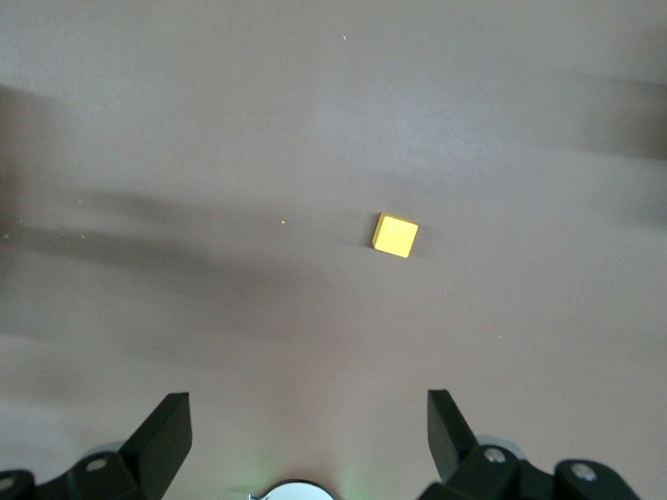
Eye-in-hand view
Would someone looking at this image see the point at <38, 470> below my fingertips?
Yes.

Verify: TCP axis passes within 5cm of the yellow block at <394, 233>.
No.

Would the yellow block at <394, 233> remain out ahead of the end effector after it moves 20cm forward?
Yes.

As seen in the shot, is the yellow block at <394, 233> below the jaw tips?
No.

